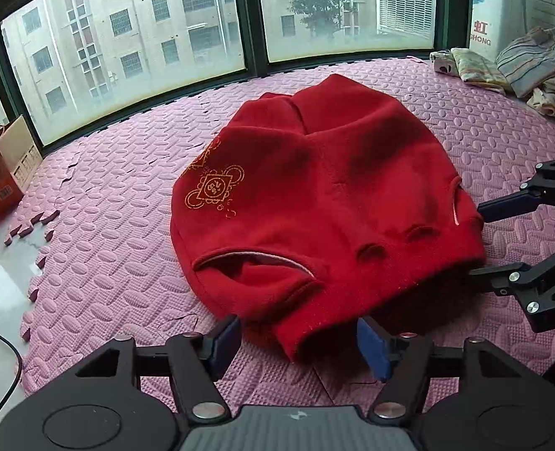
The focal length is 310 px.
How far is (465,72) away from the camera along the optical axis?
1.834ft

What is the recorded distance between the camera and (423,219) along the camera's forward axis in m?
0.221

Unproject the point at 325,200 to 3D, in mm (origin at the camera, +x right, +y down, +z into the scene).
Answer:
(39, -21, 251)

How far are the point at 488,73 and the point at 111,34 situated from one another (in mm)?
875

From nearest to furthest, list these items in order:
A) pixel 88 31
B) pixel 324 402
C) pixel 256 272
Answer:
pixel 324 402, pixel 256 272, pixel 88 31

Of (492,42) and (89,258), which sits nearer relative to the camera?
(89,258)

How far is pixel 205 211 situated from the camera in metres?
0.277

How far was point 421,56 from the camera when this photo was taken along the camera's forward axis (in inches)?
30.78

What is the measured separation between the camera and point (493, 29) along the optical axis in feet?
2.515

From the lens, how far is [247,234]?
0.247 metres

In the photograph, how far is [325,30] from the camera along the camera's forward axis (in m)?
0.701

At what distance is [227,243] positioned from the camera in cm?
24.2

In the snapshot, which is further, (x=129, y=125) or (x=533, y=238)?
(x=129, y=125)

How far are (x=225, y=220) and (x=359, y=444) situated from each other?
0.765 feet

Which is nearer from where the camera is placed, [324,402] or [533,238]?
[324,402]

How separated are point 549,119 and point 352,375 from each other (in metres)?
0.654

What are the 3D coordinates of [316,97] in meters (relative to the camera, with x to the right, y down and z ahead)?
(0.050, -0.172, 0.389)

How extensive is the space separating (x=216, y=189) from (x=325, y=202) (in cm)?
10.3

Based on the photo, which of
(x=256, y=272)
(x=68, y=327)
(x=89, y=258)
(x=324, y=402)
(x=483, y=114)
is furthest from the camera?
(x=483, y=114)

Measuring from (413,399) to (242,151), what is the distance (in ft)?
0.870

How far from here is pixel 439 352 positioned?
8.7 centimetres

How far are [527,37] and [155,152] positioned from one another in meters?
0.917

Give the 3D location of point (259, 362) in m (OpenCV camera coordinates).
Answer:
(-0.013, 0.090, 0.192)
